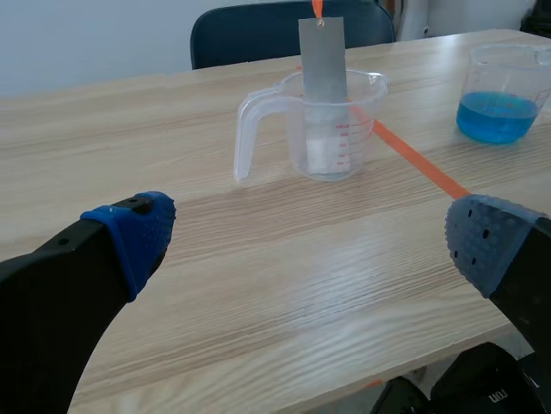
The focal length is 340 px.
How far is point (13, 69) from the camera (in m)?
1.26
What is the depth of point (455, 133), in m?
0.41
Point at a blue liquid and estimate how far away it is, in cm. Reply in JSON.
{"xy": [491, 116], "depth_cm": 35.9}
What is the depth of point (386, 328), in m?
0.21
